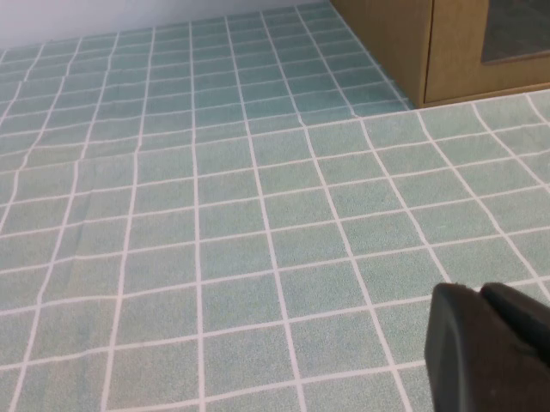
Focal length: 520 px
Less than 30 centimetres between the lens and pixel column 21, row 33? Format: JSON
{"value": false}
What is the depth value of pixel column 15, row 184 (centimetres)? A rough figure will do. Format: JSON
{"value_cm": 42}
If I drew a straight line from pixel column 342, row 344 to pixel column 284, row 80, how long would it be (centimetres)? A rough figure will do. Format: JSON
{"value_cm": 33}
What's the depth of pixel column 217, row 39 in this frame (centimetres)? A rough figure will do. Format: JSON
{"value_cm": 64}
